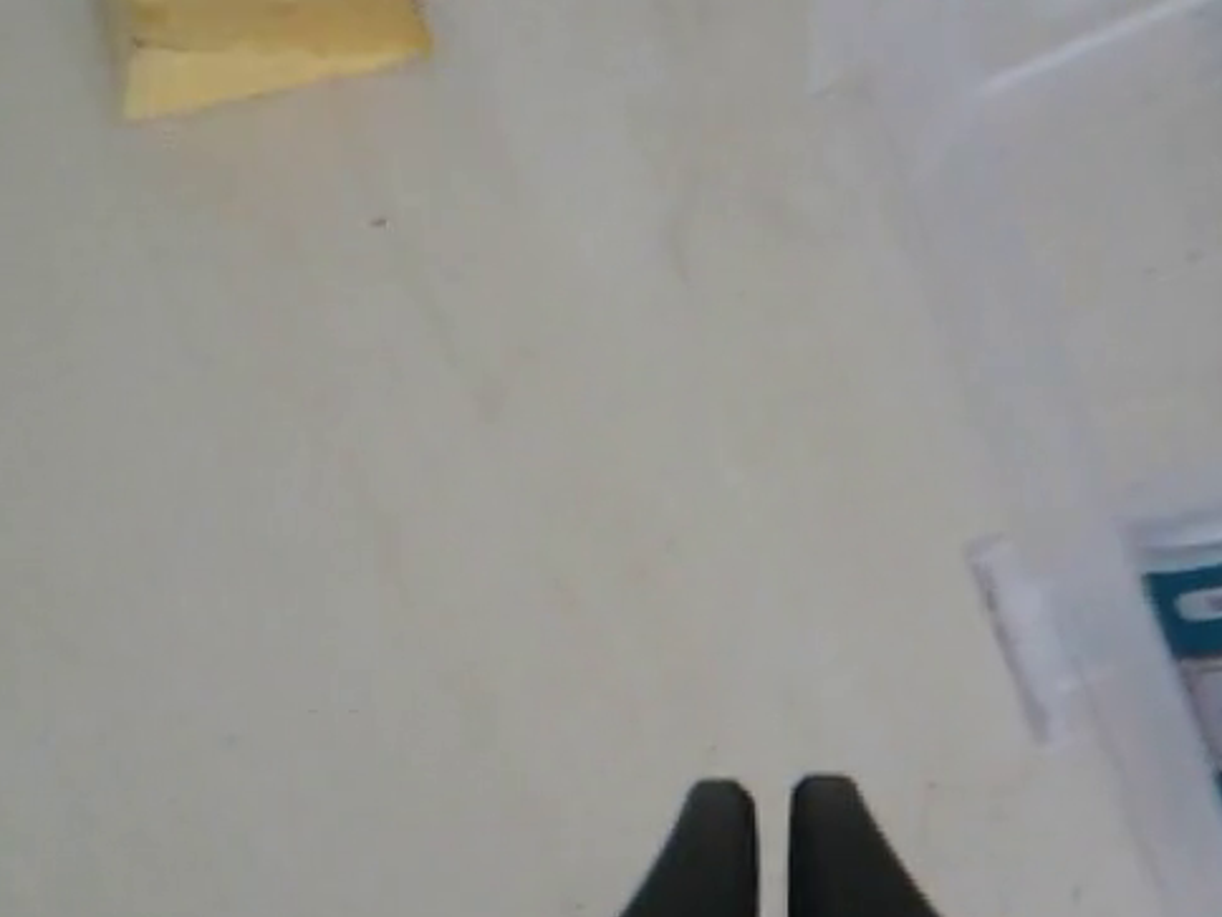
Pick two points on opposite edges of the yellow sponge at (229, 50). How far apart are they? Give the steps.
Actual size ≈ 6.7 cm
Opposite edges: (119, 50), (427, 50)
Apparent size = 427 - 119 = 308 px
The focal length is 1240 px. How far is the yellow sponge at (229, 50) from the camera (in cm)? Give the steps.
Depth = focal length × actual size / apparent size = 1240 × 6.7 / 308 = 27.0 cm
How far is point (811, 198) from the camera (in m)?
0.316
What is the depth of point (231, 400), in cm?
29.8
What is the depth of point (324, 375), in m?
0.301
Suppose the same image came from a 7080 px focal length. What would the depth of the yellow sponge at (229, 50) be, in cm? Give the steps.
Depth = focal length × actual size / apparent size = 7080 × 6.7 / 308 = 154.0 cm
